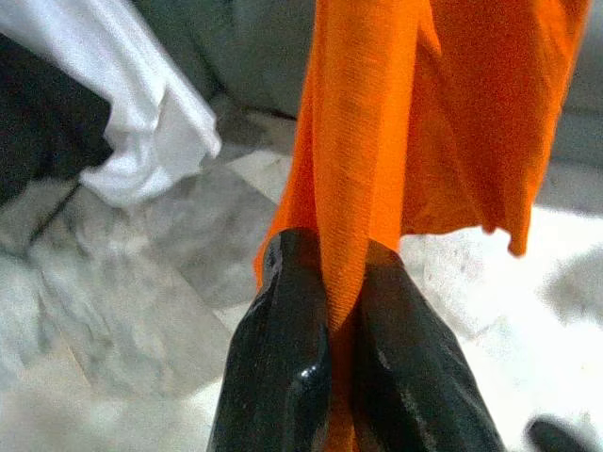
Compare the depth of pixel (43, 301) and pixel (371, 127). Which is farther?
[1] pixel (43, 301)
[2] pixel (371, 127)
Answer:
[1] pixel (43, 301)
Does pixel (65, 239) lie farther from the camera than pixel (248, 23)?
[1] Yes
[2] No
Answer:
[1] Yes
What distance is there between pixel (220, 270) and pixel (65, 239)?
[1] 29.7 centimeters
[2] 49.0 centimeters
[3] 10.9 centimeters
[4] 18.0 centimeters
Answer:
[2] 49.0 centimeters
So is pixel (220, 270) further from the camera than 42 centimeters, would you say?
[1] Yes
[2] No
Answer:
[1] Yes
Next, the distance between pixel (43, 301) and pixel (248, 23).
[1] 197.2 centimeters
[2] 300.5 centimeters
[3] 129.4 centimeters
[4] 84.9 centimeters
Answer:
[4] 84.9 centimeters
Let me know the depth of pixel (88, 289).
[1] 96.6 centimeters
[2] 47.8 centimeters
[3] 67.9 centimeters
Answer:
[1] 96.6 centimeters
